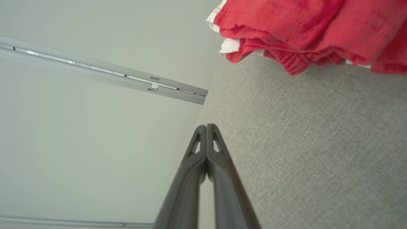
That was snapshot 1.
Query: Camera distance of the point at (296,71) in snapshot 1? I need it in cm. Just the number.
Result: 14.0
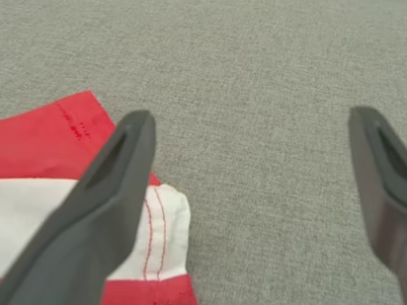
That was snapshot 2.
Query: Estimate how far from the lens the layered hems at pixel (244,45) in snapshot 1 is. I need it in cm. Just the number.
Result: 14.7
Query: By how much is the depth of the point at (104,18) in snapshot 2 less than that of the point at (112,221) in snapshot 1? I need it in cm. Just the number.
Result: 80.6
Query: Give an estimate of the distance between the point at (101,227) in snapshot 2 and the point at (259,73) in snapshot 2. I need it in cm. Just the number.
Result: 23.0
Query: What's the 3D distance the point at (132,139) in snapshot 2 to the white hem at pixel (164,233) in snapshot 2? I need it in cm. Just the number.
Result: 10.1
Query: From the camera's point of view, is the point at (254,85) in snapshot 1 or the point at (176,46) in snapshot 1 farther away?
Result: point at (176,46) in snapshot 1
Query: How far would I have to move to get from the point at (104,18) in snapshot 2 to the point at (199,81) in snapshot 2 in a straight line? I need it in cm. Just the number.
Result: 10.3
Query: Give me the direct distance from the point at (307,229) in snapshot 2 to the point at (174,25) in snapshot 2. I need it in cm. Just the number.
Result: 18.3
